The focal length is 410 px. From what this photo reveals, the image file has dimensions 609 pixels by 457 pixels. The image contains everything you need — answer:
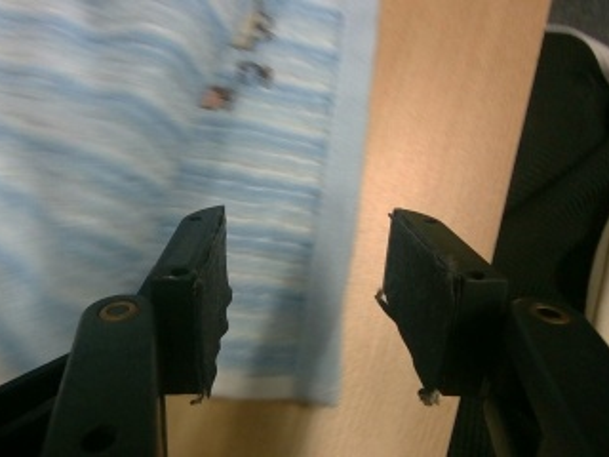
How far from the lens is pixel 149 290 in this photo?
73 millimetres

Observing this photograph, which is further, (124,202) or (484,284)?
(124,202)

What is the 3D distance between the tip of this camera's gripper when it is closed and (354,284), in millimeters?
40

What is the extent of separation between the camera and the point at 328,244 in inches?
5.83

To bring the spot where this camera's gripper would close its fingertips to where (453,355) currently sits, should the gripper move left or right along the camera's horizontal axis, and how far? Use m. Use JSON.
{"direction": "right", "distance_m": 0.027}

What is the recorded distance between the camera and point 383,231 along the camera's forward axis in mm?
153

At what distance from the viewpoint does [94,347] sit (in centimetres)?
5.9

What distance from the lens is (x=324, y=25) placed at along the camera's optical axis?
16.4 cm

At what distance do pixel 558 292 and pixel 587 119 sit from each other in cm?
8.5

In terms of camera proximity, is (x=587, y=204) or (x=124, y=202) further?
(x=587, y=204)

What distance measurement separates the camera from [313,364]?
0.139 meters

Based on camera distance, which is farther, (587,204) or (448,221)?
(587,204)

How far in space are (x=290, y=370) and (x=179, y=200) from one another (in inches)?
2.72

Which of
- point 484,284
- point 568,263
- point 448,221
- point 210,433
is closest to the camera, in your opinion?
point 484,284

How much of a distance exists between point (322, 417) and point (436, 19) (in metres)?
0.159

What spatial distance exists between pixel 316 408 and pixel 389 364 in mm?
29

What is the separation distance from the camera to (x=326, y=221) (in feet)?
0.490

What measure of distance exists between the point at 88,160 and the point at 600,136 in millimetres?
230

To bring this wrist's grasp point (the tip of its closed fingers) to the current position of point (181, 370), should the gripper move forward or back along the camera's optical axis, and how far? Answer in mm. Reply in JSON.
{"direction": "back", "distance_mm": 39}

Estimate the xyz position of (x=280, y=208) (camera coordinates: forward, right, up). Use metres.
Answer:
(0.147, -0.009, 0.007)

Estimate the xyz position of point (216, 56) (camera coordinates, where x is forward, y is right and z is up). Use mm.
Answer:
(155, -34, 66)

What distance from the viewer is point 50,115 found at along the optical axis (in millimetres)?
140

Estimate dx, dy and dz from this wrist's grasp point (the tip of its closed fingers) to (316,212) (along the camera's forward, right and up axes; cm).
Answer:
(3.5, 0.4, 1.3)

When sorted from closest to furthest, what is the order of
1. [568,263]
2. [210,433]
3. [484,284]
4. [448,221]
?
[484,284], [210,433], [448,221], [568,263]

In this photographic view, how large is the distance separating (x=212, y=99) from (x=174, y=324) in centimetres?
10.2

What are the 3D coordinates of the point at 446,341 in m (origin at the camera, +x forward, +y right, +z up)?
(0.078, 0.026, -0.021)

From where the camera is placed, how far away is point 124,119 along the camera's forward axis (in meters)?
0.144
